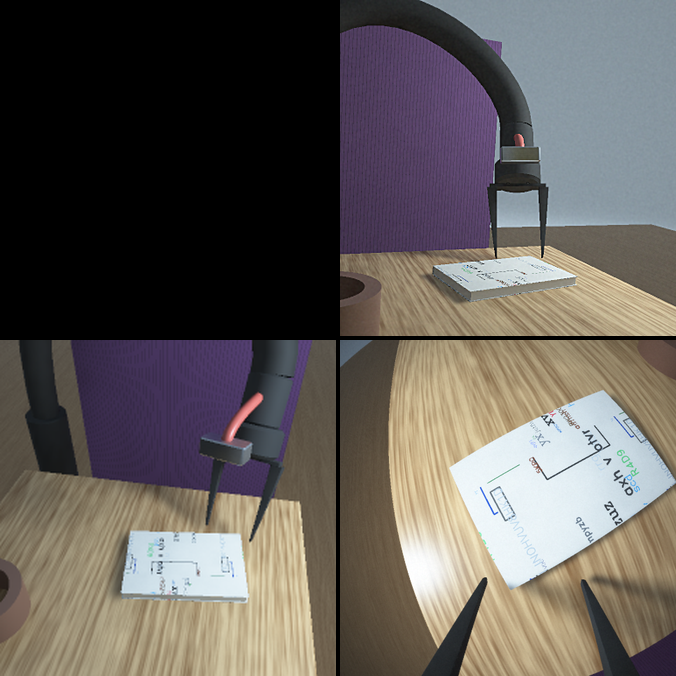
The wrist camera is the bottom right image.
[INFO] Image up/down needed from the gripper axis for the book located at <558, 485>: up
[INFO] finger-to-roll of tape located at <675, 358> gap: 30.6 cm
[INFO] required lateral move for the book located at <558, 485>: right
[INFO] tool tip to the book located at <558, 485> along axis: 3.2 cm
